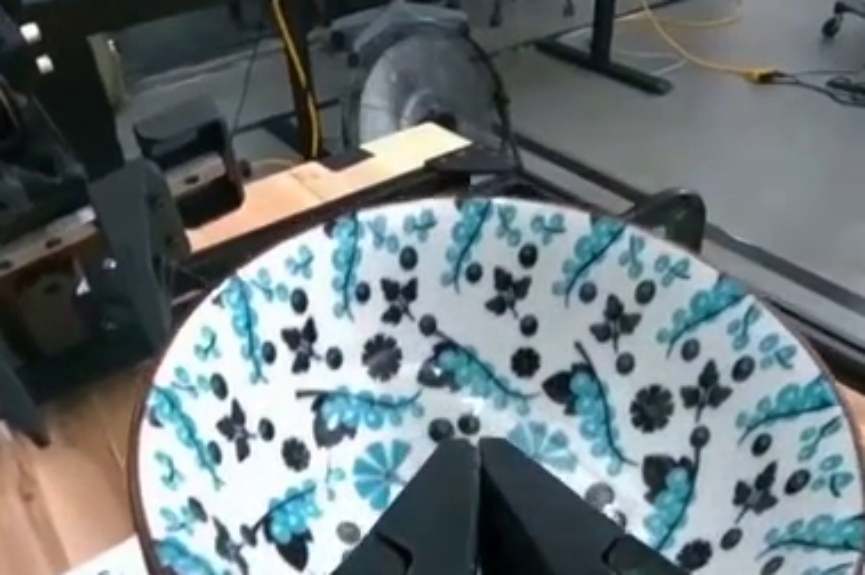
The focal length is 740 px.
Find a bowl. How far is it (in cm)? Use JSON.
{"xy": [446, 318], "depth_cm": 17.7}
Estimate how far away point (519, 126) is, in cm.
285.0
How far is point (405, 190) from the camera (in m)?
0.614
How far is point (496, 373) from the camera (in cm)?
17.8
